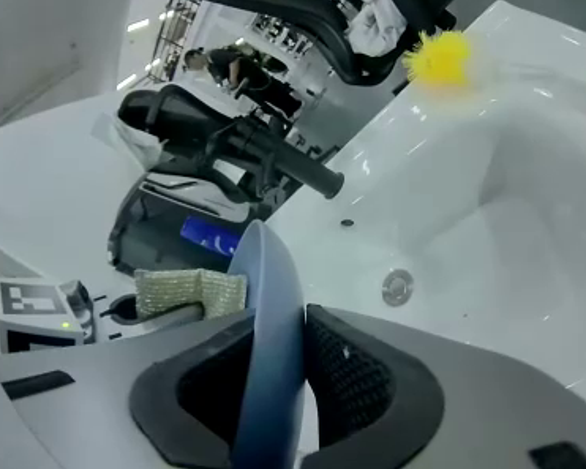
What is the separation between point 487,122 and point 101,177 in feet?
8.77

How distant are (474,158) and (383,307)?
0.25 metres

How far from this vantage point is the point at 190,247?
140.5cm

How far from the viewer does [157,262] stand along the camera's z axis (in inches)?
56.03

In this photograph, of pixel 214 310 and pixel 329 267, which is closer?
pixel 214 310

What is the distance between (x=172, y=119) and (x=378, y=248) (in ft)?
3.30

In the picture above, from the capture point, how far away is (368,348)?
0.07m

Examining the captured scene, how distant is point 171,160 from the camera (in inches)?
43.24

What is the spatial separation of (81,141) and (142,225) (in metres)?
1.80

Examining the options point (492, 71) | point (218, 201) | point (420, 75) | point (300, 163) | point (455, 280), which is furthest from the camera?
point (218, 201)

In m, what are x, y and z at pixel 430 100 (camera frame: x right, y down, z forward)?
(0.166, -0.154, 0.231)

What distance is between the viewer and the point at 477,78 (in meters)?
0.17

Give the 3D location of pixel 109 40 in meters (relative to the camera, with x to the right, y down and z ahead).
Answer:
(-4.119, -4.073, 3.363)

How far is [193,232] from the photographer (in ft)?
1.55

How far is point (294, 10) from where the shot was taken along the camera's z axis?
18.48 inches

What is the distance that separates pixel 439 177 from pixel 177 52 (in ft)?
21.65

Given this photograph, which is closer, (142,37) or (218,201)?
(218,201)

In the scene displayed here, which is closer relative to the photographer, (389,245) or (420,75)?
(420,75)

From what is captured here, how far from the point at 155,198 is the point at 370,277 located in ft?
4.69

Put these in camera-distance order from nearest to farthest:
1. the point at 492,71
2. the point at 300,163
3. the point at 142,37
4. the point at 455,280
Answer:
the point at 492,71, the point at 455,280, the point at 300,163, the point at 142,37

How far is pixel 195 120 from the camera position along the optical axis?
0.94 metres

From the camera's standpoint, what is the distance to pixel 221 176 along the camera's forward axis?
1.18 meters

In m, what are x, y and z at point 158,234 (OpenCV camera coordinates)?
(-0.801, 0.020, 1.328)
